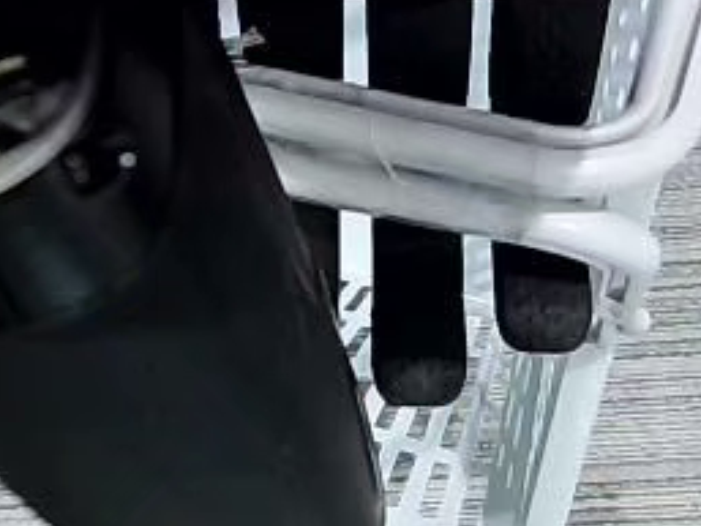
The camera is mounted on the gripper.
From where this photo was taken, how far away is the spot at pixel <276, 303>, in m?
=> about 0.066 m
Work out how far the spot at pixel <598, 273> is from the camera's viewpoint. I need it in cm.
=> about 12.7 cm
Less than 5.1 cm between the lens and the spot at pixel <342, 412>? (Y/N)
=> N
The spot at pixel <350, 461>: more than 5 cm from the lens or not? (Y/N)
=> Y
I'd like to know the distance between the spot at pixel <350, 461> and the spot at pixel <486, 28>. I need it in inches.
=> about 2.3 in
